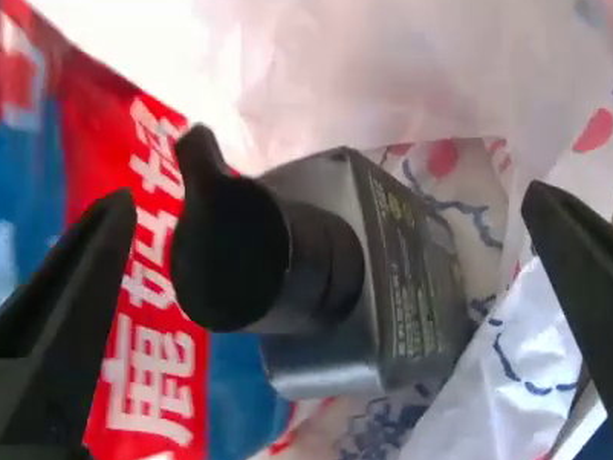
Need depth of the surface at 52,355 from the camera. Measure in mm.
77 mm
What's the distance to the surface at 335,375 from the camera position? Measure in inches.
5.2 in
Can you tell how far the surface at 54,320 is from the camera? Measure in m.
0.080 m
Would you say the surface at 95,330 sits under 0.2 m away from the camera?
Yes
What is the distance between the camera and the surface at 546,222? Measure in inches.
4.5 in
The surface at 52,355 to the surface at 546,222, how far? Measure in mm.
103 mm
